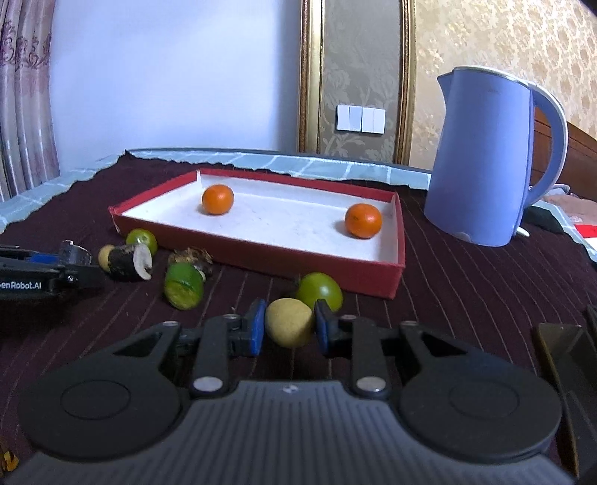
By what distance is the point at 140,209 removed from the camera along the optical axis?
335 mm

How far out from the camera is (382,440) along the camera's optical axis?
3.9 cm

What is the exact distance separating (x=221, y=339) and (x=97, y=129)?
1381 mm

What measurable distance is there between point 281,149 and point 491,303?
961mm

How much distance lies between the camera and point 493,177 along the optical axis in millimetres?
273

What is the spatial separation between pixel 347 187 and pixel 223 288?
23.0 centimetres

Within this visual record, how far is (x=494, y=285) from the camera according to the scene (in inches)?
8.84

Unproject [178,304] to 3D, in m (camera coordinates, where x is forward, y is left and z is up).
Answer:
(0.203, 0.087, -0.053)

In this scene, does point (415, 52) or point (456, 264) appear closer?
point (456, 264)

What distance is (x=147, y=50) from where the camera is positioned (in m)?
0.864

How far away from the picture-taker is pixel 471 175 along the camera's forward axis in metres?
0.292

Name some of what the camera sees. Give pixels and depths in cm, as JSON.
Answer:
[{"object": "green fruit", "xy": [321, 291], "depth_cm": 18.7}, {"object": "pale yellow fruit", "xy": [289, 323], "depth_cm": 12.1}, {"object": "red tray", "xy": [268, 257], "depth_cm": 23.5}, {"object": "blue kettle", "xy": [488, 160], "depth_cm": 27.0}]

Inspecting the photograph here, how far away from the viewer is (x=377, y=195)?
0.367 metres

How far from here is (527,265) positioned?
25.4 centimetres

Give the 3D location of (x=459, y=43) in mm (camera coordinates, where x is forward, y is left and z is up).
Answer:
(764, -687, 782)

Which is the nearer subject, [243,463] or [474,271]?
[243,463]

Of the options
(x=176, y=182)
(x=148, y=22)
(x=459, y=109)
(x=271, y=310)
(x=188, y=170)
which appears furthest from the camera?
(x=148, y=22)

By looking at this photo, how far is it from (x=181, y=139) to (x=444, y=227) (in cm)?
103.6
